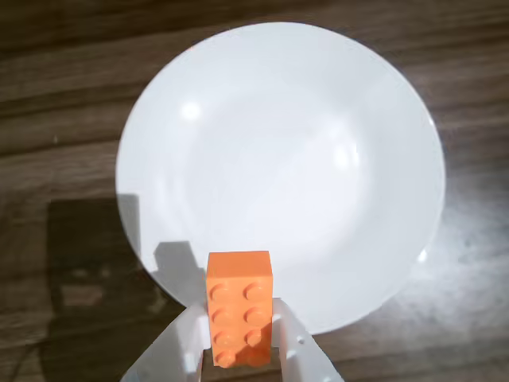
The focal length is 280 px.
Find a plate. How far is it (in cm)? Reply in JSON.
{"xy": [318, 120], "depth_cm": 17.5}
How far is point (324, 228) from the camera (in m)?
0.159
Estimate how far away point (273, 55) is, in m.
0.181
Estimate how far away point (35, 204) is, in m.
0.186
